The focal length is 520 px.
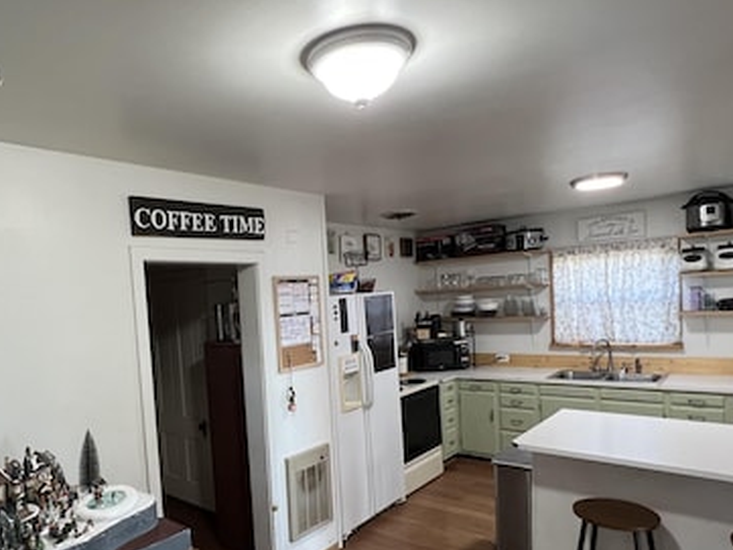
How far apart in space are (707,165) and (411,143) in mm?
2304

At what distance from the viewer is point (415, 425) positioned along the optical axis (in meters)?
4.58

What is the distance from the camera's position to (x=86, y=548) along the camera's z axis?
1353 millimetres

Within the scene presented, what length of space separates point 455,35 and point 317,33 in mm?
377

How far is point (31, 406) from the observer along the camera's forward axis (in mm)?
1800

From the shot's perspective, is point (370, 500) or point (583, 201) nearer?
point (370, 500)

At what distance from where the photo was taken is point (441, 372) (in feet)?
18.0

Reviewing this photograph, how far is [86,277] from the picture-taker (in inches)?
81.4

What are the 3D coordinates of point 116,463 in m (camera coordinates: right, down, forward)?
(-1.11, 0.84, 2.06)

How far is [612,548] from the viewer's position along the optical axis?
9.62 ft

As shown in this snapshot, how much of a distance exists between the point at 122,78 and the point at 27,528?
1356mm

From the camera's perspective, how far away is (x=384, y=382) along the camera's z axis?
13.3 ft

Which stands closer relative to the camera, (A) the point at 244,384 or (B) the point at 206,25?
(B) the point at 206,25

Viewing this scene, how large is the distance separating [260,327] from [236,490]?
4.06 ft

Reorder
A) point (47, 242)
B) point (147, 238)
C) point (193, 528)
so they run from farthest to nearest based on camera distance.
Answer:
point (193, 528)
point (147, 238)
point (47, 242)

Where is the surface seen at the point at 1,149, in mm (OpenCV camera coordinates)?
(-1416, -491, 1833)

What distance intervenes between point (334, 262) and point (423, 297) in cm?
172

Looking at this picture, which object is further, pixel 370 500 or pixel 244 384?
pixel 370 500

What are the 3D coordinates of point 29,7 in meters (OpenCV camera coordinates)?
(-0.74, -0.59, 1.08)

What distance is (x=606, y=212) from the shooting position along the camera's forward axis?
534cm

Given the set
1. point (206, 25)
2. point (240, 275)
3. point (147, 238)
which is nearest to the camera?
point (206, 25)

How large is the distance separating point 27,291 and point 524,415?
4.36 m

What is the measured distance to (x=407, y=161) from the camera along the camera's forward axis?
2881mm
